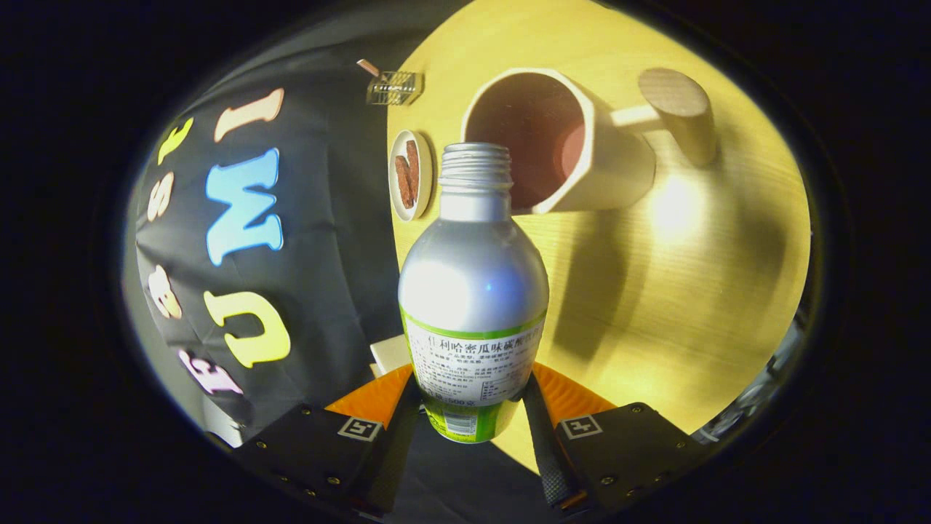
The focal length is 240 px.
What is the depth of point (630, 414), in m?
0.062
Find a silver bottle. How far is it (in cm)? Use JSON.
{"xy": [473, 291], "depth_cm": 7.6}
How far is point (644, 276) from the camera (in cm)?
16.7
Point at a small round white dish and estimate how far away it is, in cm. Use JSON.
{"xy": [411, 175], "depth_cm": 41.9}
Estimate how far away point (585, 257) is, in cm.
21.1
